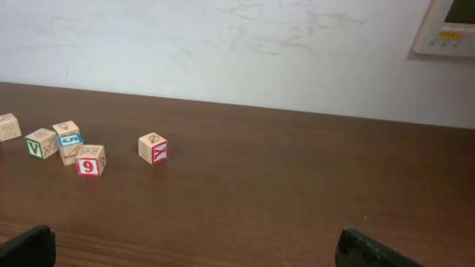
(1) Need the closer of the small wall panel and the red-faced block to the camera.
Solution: The red-faced block
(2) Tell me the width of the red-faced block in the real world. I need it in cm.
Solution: 4.1 cm
